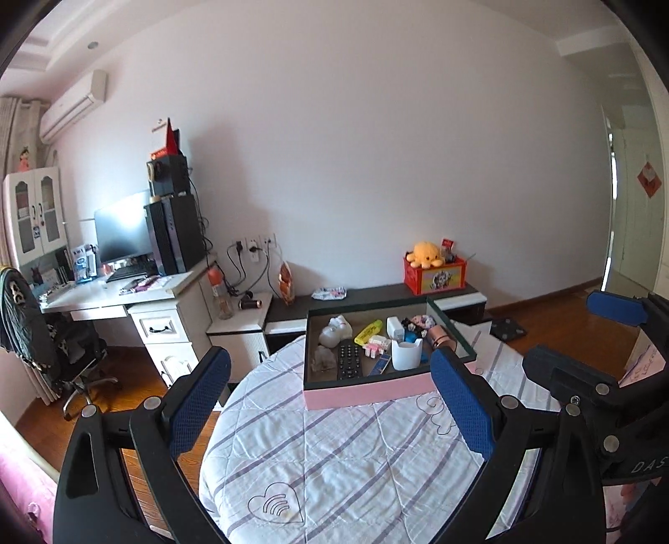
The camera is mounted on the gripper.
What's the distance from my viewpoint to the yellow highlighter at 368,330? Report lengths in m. around 0.52 m
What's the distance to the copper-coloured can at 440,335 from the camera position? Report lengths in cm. around 44 cm
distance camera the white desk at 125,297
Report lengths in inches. around 36 in
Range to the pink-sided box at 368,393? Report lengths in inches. around 14 in
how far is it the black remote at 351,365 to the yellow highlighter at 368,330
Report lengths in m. around 0.10 m
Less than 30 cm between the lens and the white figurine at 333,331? no
